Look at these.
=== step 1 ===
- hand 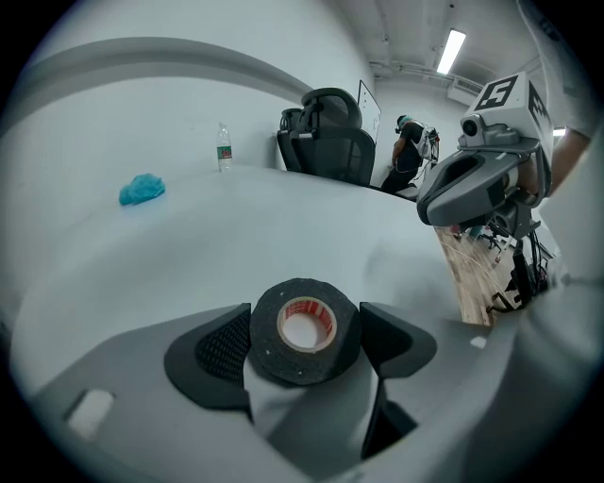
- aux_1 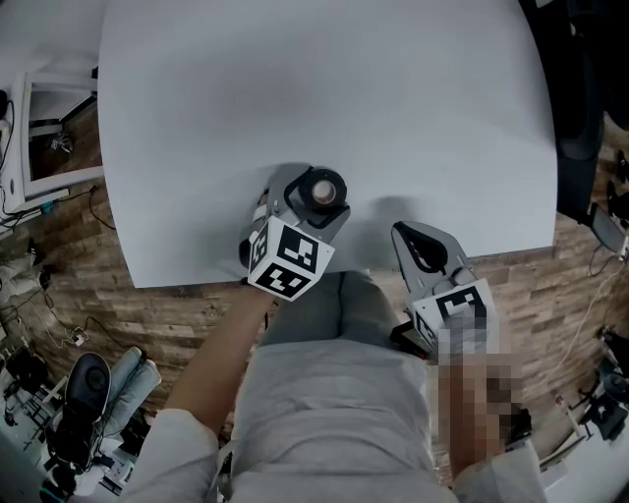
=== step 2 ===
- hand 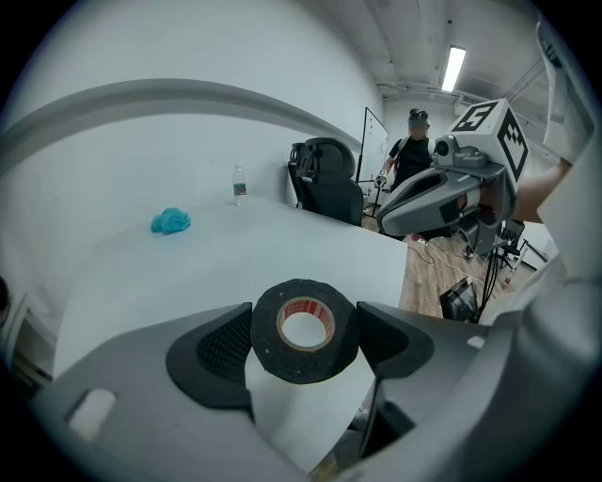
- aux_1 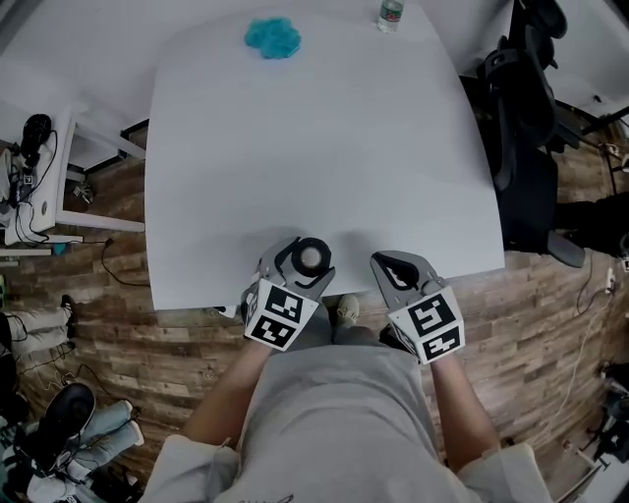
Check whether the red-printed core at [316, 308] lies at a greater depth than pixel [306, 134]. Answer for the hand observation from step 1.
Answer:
no
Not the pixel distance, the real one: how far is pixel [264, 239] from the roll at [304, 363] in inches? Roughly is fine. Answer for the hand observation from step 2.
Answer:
16 inches
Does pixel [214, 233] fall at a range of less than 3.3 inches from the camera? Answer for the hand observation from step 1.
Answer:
no
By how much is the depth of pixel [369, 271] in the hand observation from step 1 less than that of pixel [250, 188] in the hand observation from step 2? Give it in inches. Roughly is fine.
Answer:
36 inches
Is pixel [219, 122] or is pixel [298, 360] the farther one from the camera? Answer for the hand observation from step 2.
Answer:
pixel [219, 122]
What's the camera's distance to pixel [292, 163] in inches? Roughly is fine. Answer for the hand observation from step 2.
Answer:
43 inches
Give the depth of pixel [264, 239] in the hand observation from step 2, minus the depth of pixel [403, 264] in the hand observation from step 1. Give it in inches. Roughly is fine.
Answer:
11 inches
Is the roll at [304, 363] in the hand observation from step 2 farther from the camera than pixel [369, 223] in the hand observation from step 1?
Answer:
no
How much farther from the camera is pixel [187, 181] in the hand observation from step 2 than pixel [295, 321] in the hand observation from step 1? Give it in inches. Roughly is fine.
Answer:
23 inches
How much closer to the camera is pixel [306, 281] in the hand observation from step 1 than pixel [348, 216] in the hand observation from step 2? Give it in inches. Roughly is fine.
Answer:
18 inches
